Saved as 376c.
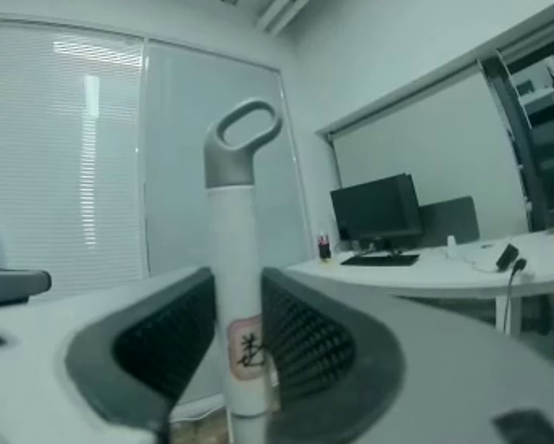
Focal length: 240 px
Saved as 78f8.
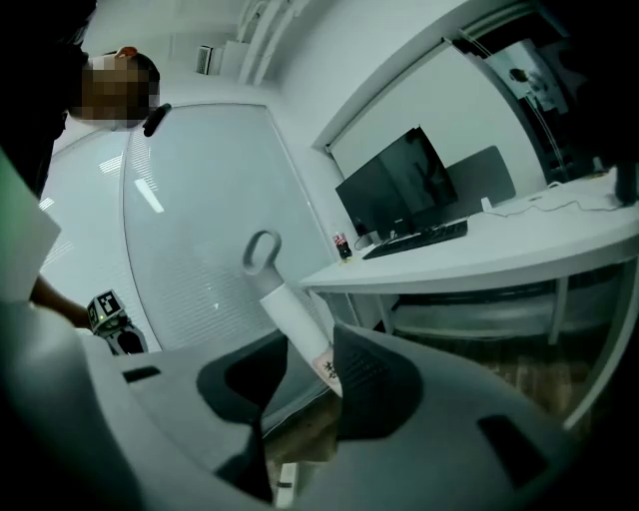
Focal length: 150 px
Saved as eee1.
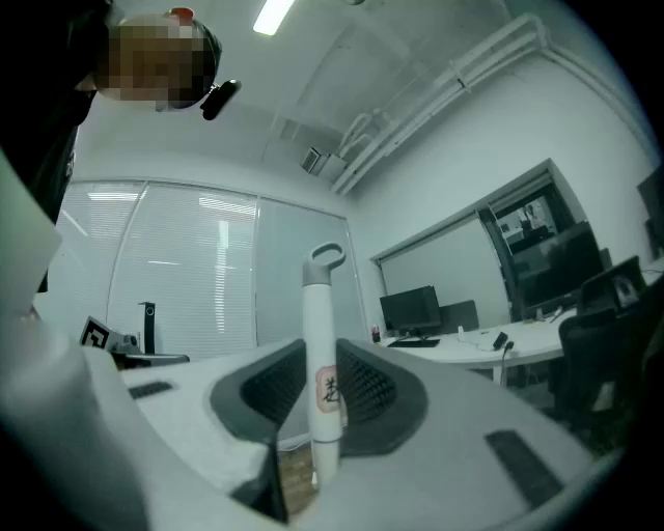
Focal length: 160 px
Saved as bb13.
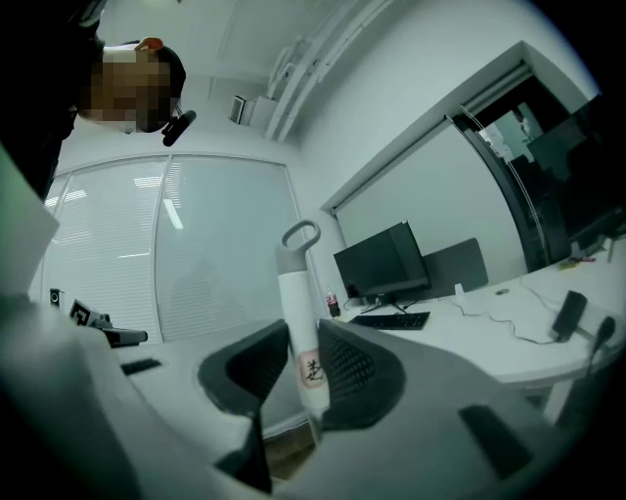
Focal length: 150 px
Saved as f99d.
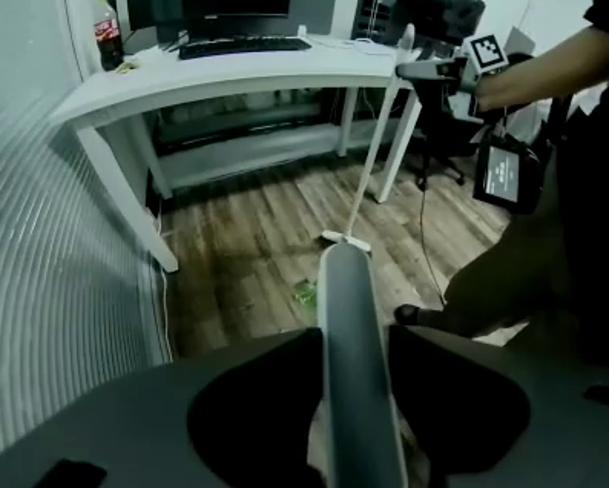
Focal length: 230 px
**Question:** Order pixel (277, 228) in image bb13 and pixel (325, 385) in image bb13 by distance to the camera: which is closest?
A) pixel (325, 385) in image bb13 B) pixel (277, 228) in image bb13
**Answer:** A) pixel (325, 385) in image bb13

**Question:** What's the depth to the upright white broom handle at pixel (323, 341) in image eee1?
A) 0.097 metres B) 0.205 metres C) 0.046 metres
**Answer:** A) 0.097 metres

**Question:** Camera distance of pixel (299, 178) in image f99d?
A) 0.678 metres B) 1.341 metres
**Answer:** B) 1.341 metres

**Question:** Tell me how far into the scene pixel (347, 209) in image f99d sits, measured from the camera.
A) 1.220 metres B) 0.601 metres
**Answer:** A) 1.220 metres

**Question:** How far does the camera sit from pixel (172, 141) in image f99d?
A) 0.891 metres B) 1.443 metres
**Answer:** B) 1.443 metres

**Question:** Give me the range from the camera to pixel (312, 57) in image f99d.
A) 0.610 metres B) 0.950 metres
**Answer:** A) 0.610 metres

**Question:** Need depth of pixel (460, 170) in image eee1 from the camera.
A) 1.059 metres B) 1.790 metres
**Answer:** A) 1.059 metres

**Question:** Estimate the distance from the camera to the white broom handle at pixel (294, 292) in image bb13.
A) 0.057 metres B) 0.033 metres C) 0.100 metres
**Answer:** C) 0.100 metres

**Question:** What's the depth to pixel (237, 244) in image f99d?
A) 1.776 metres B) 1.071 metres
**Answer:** B) 1.071 metres

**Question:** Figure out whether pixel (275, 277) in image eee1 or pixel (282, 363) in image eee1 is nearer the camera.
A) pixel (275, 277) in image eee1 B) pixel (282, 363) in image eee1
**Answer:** B) pixel (282, 363) in image eee1

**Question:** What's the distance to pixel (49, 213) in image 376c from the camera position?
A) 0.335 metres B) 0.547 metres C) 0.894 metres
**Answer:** C) 0.894 metres

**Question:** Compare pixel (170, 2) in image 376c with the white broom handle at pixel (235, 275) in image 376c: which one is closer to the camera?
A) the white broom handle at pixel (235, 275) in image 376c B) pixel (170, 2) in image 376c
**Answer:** A) the white broom handle at pixel (235, 275) in image 376c

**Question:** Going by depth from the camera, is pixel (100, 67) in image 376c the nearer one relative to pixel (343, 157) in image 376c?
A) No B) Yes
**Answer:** B) Yes

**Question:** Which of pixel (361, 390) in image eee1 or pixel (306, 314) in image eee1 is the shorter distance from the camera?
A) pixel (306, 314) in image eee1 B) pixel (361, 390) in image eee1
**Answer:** B) pixel (361, 390) in image eee1

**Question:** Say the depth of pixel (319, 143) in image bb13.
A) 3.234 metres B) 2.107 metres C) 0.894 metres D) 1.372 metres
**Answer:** D) 1.372 metres

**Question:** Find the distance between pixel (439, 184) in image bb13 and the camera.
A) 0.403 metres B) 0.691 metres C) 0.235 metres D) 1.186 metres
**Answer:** B) 0.691 metres

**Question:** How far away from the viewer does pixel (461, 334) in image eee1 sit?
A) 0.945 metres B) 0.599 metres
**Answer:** A) 0.945 metres

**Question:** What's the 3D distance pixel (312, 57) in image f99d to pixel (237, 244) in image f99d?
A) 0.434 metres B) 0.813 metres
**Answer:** B) 0.813 metres

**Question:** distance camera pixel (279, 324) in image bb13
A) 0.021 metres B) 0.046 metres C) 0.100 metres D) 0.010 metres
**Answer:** C) 0.100 metres

